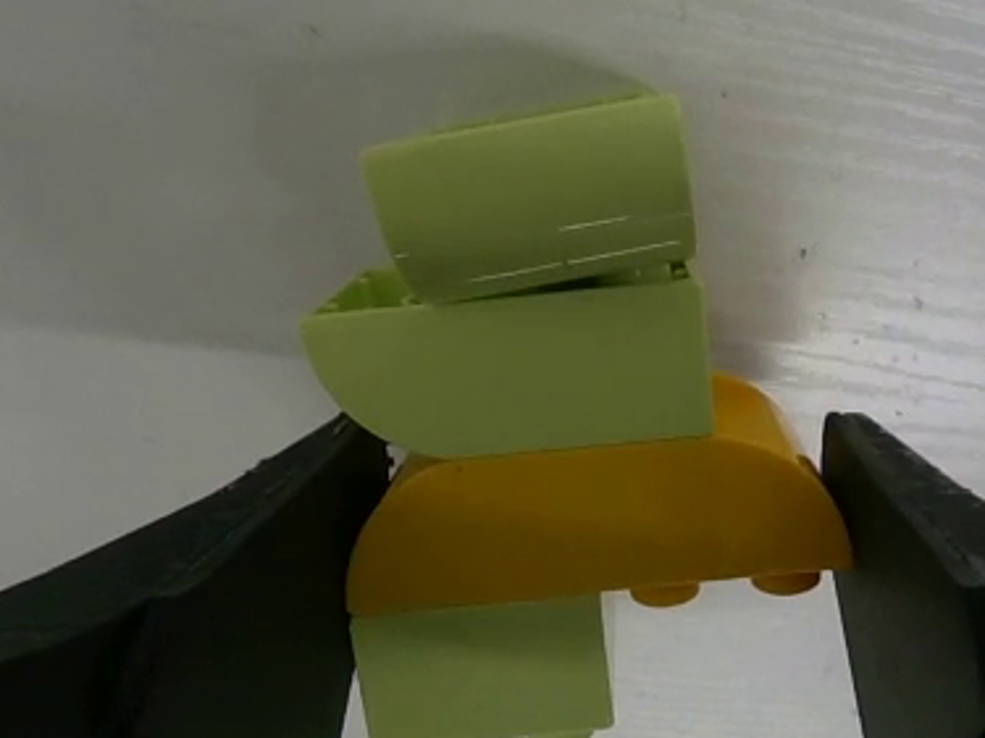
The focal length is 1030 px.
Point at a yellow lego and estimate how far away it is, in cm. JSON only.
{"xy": [584, 518], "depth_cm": 12.4}
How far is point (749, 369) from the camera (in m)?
0.164
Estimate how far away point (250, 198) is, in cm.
14.8
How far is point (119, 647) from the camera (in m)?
0.074
